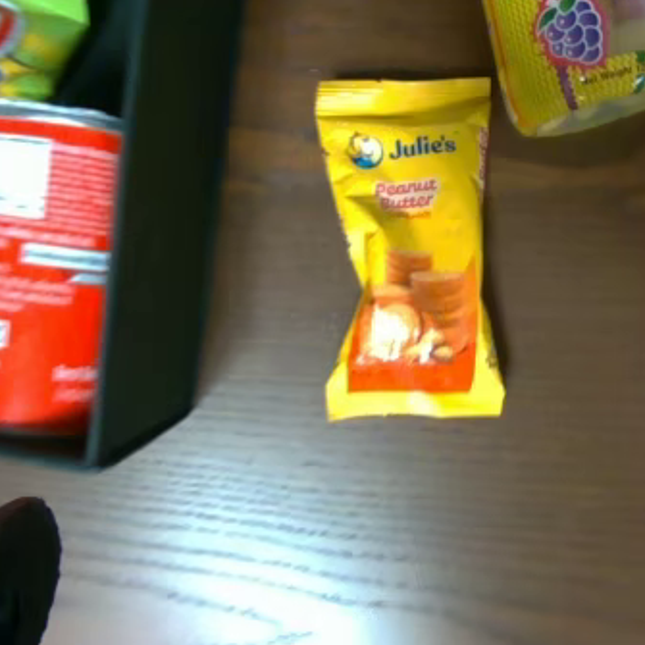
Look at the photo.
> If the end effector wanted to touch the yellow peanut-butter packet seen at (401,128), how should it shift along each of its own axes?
0.7 inches right, 1.6 inches up, 6.3 inches forward
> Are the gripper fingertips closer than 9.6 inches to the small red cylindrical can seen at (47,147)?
yes
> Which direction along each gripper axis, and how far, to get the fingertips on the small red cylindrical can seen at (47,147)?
3.5 inches left, 1.6 inches up, 4.6 inches forward
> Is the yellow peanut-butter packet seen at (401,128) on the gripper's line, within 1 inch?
no
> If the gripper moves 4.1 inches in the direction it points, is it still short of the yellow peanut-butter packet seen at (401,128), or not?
yes
